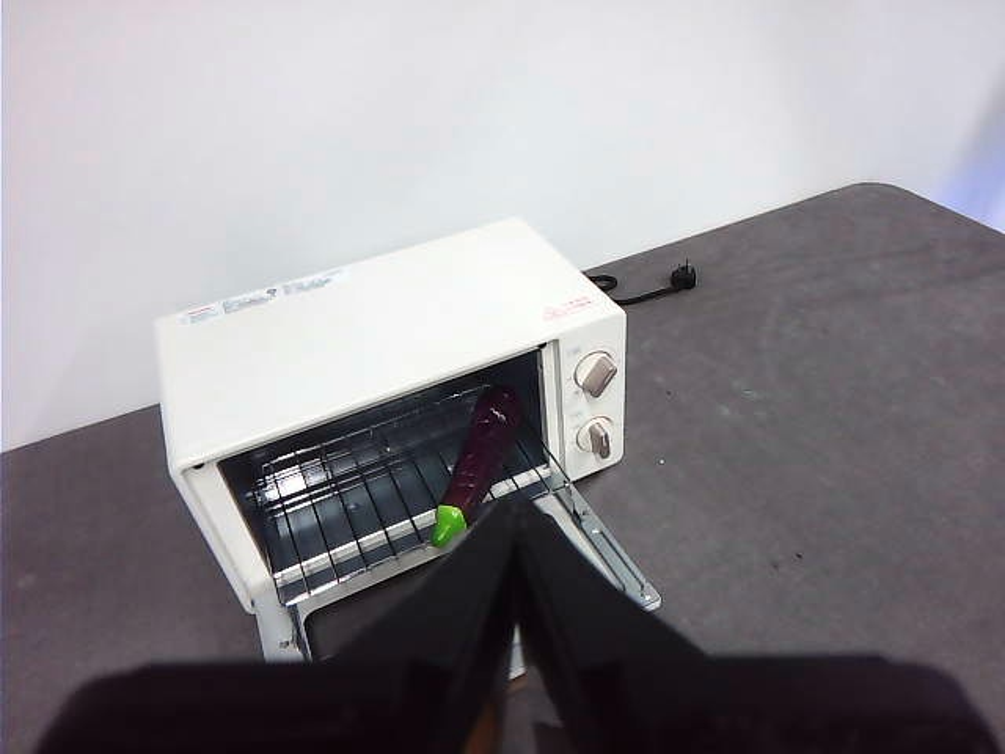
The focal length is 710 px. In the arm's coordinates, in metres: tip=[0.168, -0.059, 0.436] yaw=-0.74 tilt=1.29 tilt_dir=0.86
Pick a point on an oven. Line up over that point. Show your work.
Oven: at (394, 395)
Spot straight below the gripper: below the image
Gap right in the image ≈ -0.107 m
Gap up in the image ≈ 0.330 m
Image right, in the arm's axes = (cos(yaw), sin(yaw)) = (cos(-0.74), sin(-0.74)) = (0.738, -0.674)
Image up, in the arm's axes = (-sin(yaw), cos(yaw)) = (0.674, 0.738)
Move = gap right · image right + gap up · image up = -0.107 · (0.738, -0.674) + 0.330 · (0.674, 0.738) = (0.143, 0.316) m
Goal = tip + move = (0.168, -0.059) + (0.143, 0.316) = (0.311, 0.257) m
Distance to move = √(0.143² + 0.316²) = 0.347 m
Already lined up (within 0.02 m)? 0.347 ≥ 0.02, so no
